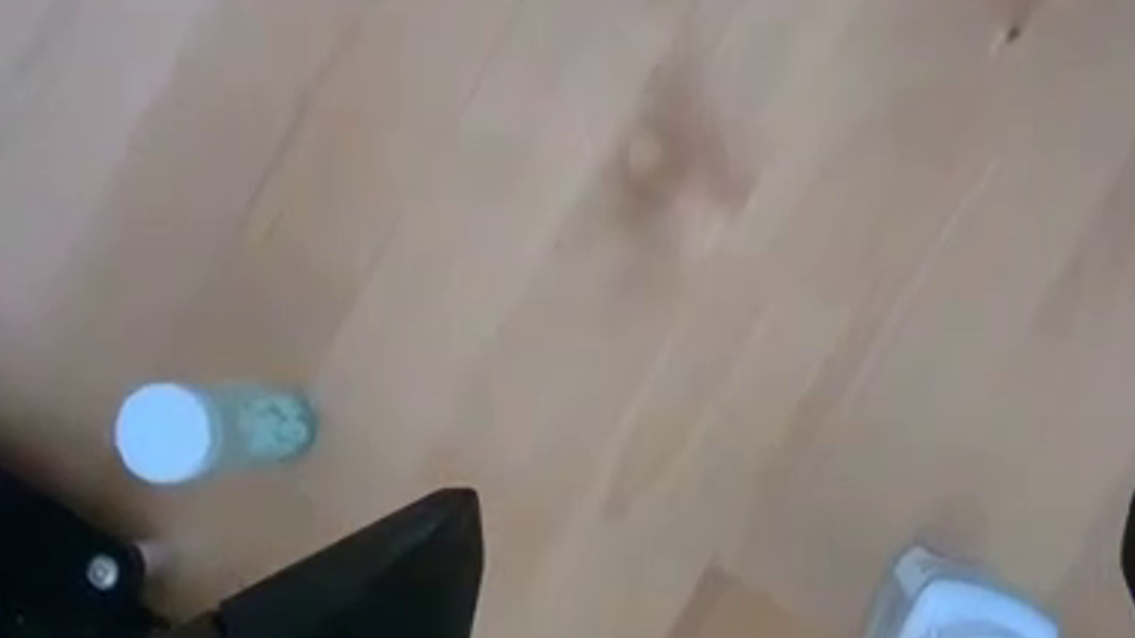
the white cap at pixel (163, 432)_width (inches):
1
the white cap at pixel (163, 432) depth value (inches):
10
